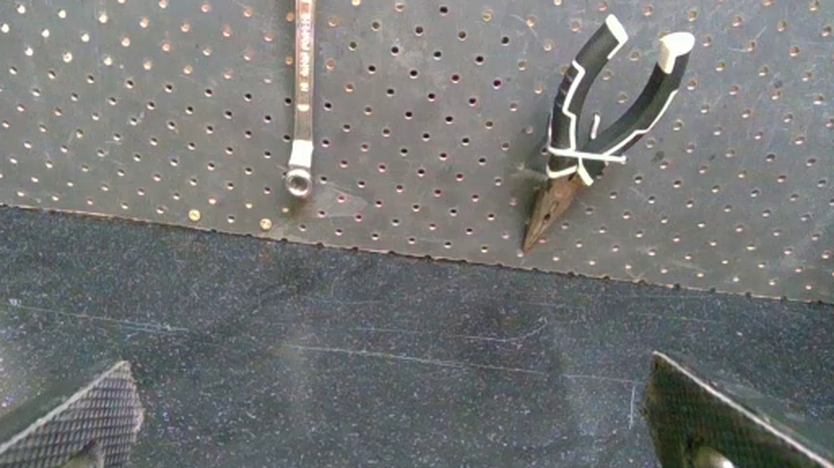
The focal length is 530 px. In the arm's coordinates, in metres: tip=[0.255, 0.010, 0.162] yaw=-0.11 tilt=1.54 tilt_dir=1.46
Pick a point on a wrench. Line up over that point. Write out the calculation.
Wrench: at (303, 47)
Spot straight below the gripper: below the picture
Error right in the picture: about -0.060 m
Error up in the picture: about 0.242 m
Picture right, in the arm's axes = (cos(yaw), sin(yaw)) = (cos(-0.11), sin(-0.11)) = (0.994, -0.110)
Picture up, in the arm's axes = (-sin(yaw), cos(yaw)) = (0.110, 0.994)
Move = error right * picture right + error up * picture up = -0.060 * (0.994, -0.110) + 0.242 * (0.110, 0.994) = (-0.033, 0.247) m
Goal = tip + move = (0.255, 0.010) + (-0.033, 0.247) = (0.222, 0.257) m
Distance to move = sqrt((-0.033)^2 + 0.247^2) = 0.249 m
Lined up already (within 0.02 m)? 0.249 >= 0.02, so no
